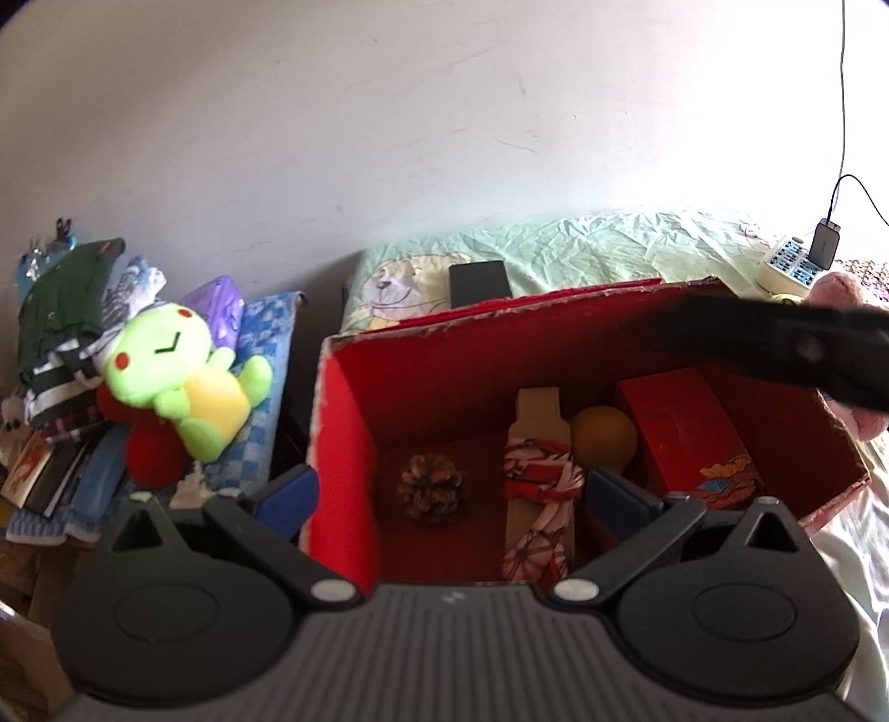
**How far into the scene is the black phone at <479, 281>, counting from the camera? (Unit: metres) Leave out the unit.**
0.503

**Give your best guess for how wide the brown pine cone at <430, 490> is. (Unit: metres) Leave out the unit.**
0.046

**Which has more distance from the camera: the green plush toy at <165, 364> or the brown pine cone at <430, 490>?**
green plush toy

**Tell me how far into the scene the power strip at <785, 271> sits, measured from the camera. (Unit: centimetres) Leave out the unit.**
42.4

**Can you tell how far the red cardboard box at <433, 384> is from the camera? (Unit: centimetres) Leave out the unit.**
30.4

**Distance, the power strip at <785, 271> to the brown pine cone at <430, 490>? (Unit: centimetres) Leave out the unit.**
52.4

